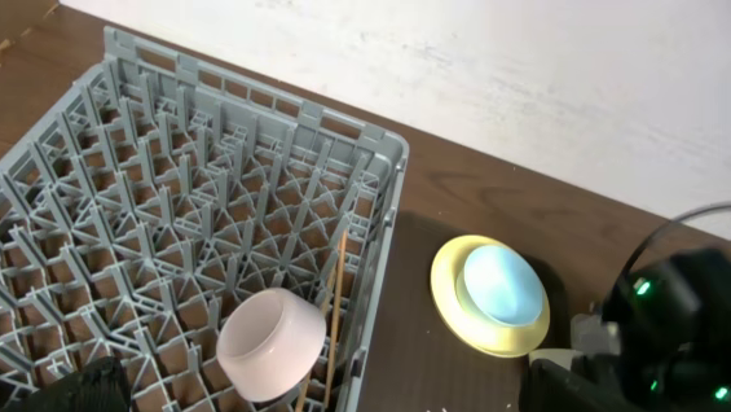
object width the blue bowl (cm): 12
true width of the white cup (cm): 11
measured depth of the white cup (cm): 39
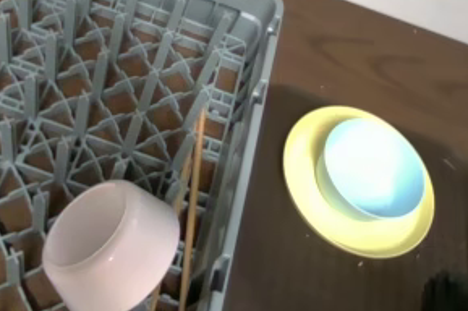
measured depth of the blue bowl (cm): 61
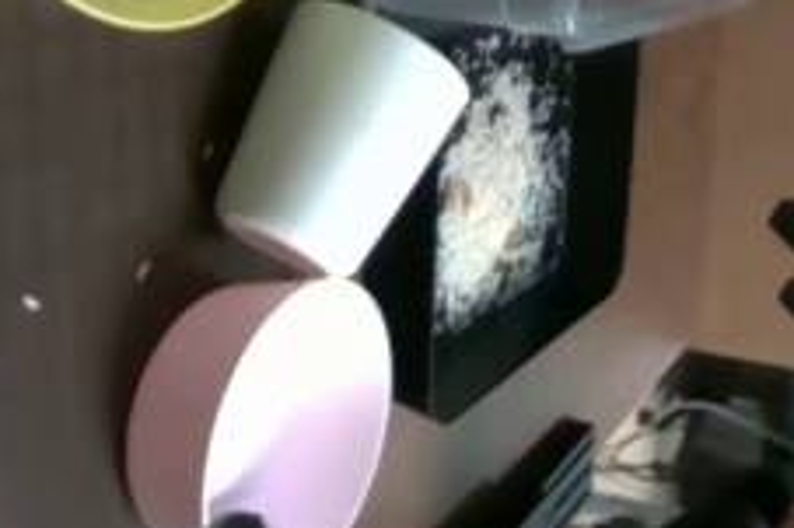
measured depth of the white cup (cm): 41
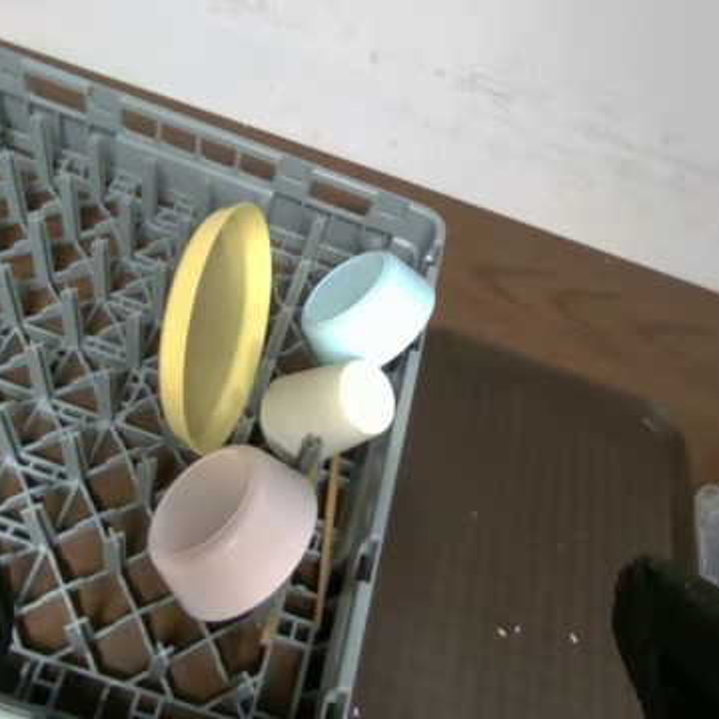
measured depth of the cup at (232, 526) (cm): 39
